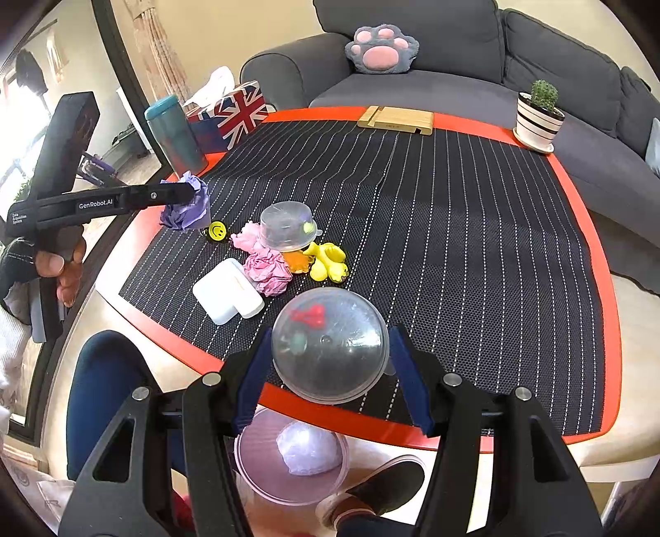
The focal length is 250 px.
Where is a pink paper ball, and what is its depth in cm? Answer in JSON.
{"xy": [268, 270], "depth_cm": 20.2}
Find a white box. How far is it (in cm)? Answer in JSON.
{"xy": [226, 291], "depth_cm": 21.2}
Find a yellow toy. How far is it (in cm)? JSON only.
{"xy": [327, 259], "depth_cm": 21.5}
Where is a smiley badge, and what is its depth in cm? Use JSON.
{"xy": [215, 230], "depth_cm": 26.8}
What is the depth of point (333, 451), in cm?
47.4
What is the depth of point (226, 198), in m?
0.32
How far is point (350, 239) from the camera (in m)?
0.25
